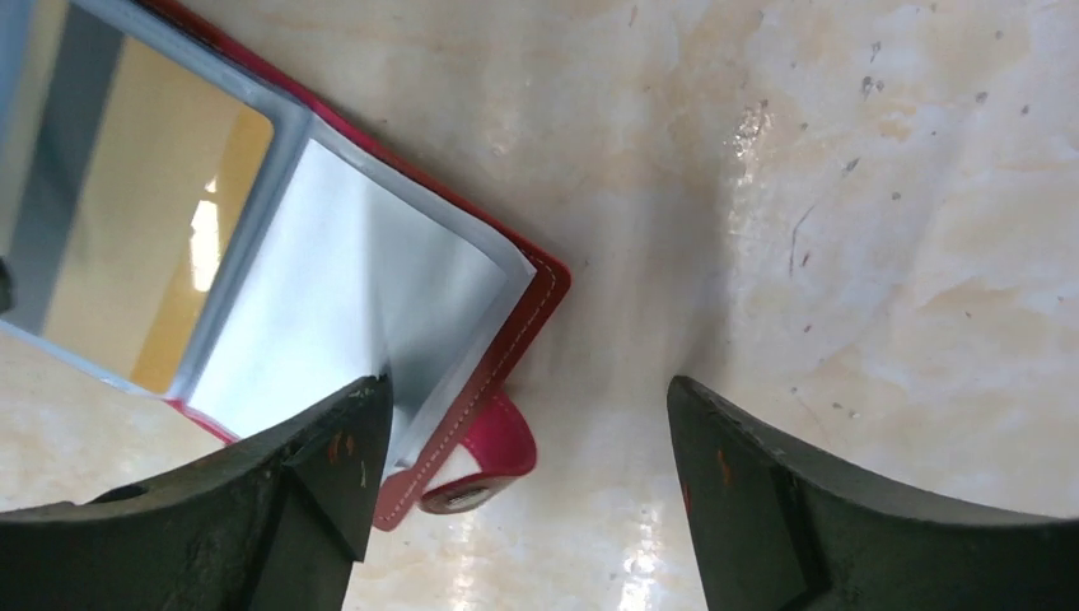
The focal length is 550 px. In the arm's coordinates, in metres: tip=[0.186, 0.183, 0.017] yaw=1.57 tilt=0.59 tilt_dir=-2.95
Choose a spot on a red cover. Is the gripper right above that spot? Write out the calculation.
Red cover: at (500, 444)
Spot straight below the gripper: (528, 376)
Error right in the picture ≈ -0.007 m
Error up in the picture ≈ -0.020 m
Picture right, in the arm's axes = (cos(yaw), sin(yaw)) = (cos(1.57), sin(1.57)) = (0.001, 1.000)
Picture up, in the arm's axes = (-sin(yaw), cos(yaw)) = (-1.000, 0.001)
Move = error right × picture right + error up × picture up = -0.007 × (0.001, 1.000) + (-0.020) × (-1.000, 0.001) = (0.020, -0.007) m
Goal = tip + move = (0.186, 0.183) + (0.020, -0.007) = (0.206, 0.176) m
Length of the move = √(0.020² + (-0.007)²) = 0.021 m
Lined up (within 0.02 m)? 0.021 ≥ 0.02, so no
